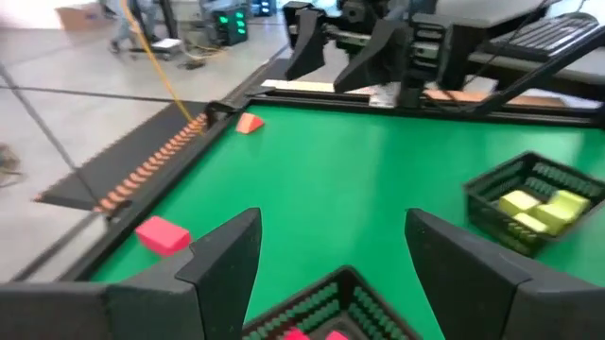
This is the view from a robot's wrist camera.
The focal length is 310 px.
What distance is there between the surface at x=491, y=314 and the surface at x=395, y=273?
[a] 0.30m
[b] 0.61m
a
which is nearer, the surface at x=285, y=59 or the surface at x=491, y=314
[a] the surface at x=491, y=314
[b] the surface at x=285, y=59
a
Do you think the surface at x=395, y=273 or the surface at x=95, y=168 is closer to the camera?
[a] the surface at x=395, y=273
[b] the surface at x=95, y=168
a
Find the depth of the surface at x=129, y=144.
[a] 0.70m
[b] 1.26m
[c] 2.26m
c
